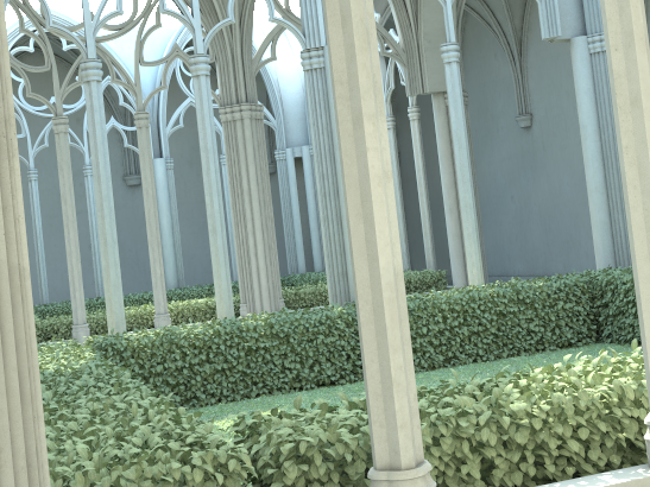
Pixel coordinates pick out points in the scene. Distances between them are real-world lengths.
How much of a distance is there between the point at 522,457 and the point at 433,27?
46.8 feet

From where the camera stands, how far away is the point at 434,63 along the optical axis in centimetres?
1833

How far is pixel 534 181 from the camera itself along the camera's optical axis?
2440 cm

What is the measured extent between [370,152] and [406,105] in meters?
27.1

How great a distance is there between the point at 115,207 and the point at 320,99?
56.9 feet

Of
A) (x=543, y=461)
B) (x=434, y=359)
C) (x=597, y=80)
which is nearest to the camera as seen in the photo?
(x=543, y=461)

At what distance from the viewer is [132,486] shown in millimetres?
4158

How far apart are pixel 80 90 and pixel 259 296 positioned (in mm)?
14066

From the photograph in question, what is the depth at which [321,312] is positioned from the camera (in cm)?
1221

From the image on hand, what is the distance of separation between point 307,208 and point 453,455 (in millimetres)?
22200

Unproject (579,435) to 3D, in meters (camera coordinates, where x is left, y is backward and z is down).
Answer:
(-1.15, -4.78, 0.86)

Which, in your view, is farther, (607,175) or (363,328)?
(607,175)

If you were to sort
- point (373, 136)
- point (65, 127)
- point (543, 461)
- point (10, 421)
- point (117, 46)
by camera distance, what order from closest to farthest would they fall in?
point (10, 421)
point (373, 136)
point (543, 461)
point (65, 127)
point (117, 46)

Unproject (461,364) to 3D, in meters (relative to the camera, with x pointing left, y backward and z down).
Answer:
(-1.60, -12.39, 1.40)

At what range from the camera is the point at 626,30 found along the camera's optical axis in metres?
4.49

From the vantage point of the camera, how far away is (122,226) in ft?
96.2

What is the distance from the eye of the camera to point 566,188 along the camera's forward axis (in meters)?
23.1

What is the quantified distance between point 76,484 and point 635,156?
2.66 metres

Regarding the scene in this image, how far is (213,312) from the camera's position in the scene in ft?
57.9

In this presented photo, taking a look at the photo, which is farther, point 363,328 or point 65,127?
point 65,127

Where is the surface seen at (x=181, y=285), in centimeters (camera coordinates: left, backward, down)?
(346, -2553, 101)

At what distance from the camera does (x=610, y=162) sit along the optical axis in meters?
14.1

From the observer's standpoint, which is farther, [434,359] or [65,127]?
[65,127]
